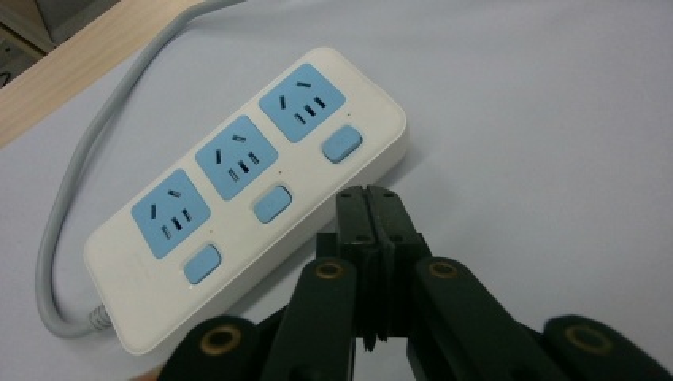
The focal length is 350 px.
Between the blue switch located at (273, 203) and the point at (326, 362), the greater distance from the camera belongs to the blue switch located at (273, 203).
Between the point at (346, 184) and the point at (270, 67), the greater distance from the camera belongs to the point at (270, 67).
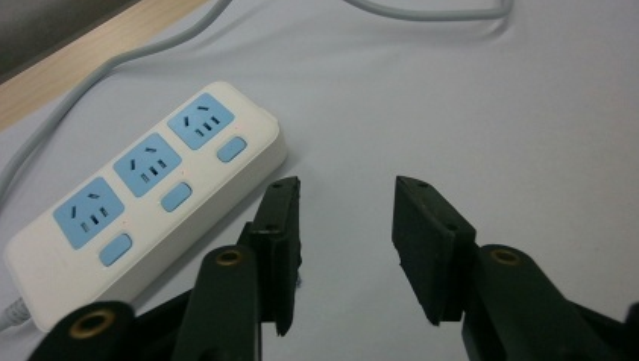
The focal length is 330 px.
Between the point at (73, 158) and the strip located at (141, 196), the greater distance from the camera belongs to the point at (73, 158).
